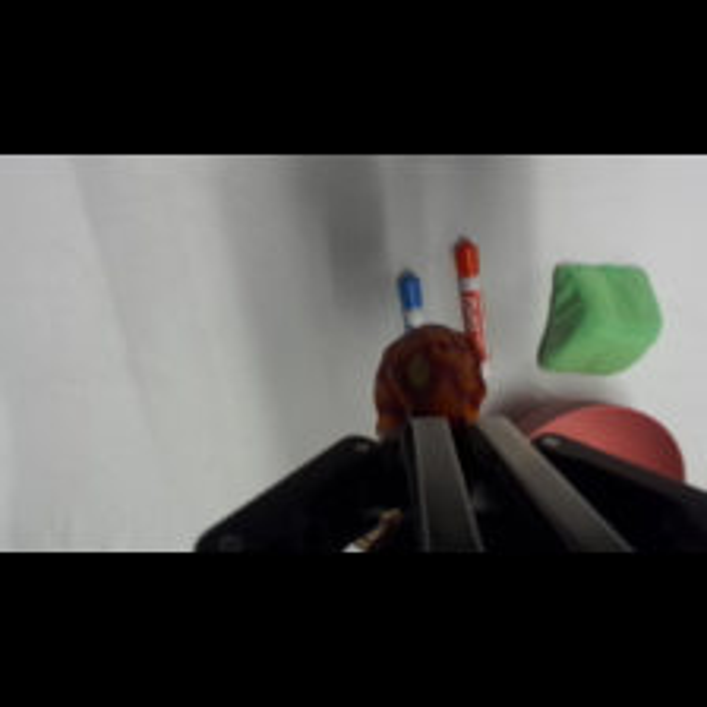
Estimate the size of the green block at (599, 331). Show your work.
Real size ~ 9.5 cm
Opposite edges: (597, 374), (603, 267)
Apparent size = sqrt((603 - 597)**2 + (374 - 267)**2) = 107 px
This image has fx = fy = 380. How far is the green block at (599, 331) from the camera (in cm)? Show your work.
Distance from the camera = focal length * real size / apparent size = 380 * 9.5 / 107 = 33.7 cm
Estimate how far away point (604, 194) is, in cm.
33.2
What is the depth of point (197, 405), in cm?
35.2
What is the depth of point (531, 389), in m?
0.37
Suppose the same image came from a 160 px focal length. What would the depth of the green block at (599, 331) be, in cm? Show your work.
Distance from the camera = focal length * real size / apparent size = 160 * 9.5 / 107 = 14.2 cm
